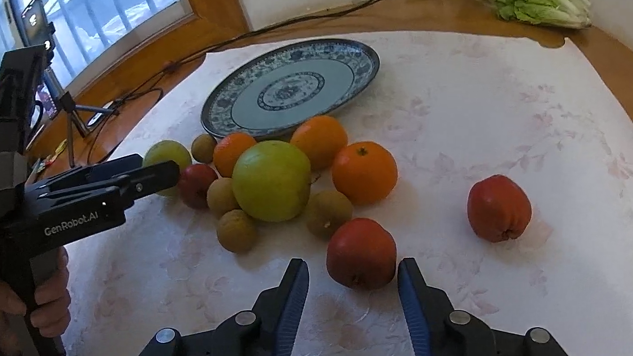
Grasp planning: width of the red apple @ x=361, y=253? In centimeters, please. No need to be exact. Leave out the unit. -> 3
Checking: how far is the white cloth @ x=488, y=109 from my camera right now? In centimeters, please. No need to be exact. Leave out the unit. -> 19
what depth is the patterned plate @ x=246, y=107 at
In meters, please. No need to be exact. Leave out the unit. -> 0.24
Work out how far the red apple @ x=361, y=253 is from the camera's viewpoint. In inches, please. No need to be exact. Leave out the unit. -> 4
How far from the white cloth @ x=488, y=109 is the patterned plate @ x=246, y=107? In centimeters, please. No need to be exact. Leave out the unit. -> 22
